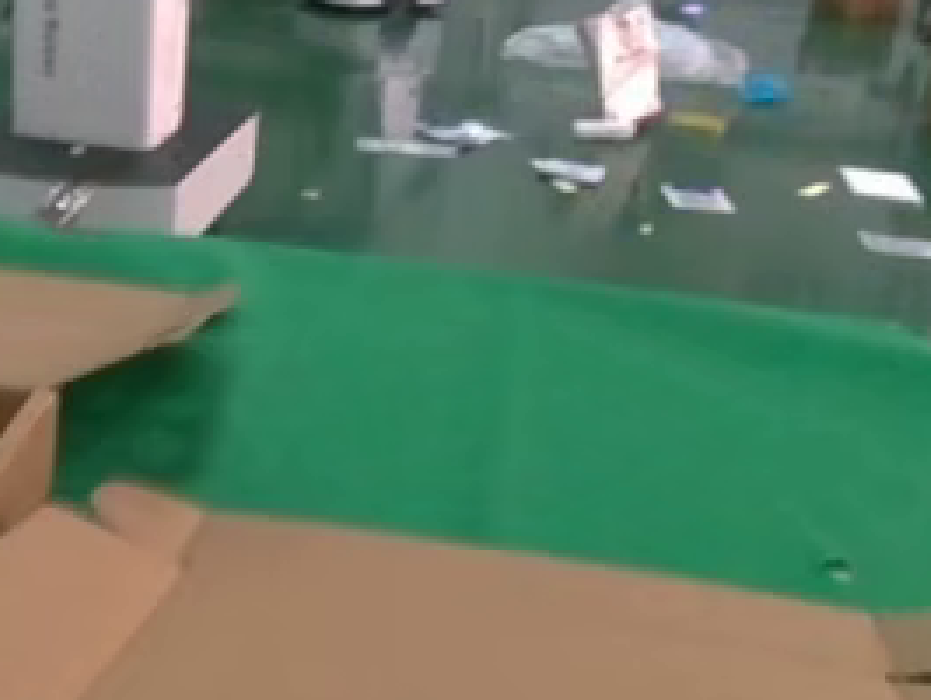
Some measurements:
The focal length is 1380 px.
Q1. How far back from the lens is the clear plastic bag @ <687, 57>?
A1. 499.6 cm

